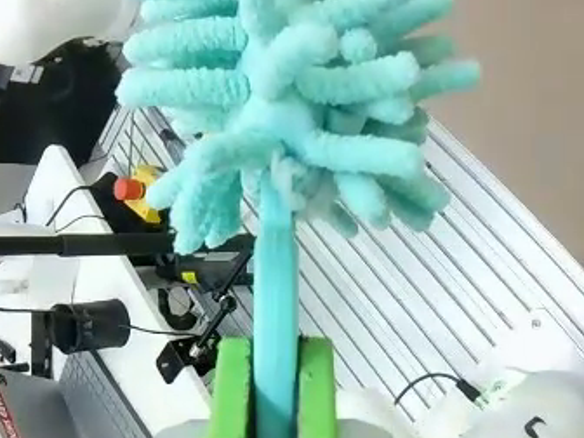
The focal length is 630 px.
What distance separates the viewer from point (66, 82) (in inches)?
84.10

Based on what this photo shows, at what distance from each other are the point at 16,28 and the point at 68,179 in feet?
1.33

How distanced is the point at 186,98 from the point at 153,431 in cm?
89.5

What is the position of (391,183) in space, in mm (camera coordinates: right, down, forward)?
(20, -7, 124)

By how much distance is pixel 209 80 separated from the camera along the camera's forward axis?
0.394 ft

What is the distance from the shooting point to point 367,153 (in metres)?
0.12

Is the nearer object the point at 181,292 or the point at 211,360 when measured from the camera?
the point at 211,360

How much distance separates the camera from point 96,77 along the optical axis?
219.2cm

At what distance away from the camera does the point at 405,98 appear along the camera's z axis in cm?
11.7

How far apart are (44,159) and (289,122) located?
1133mm

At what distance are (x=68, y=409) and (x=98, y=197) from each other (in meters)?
0.39

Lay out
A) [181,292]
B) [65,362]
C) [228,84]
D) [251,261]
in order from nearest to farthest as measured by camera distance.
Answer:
1. [228,84]
2. [251,261]
3. [181,292]
4. [65,362]

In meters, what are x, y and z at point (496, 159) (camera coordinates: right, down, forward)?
(0.185, -0.054, 0.550)

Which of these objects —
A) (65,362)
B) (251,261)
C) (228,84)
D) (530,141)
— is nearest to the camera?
(228,84)

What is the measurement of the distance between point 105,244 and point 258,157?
53.6 centimetres

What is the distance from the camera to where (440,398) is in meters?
0.72

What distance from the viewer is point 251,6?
11.3 cm

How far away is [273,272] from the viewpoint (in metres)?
0.13

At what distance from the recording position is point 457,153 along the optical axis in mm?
723

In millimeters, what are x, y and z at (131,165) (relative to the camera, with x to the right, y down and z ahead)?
(-292, -97, 1117)

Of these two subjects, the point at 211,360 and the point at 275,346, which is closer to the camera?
the point at 275,346

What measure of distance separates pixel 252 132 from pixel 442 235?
2.127ft

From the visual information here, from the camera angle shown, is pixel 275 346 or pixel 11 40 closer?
pixel 275 346
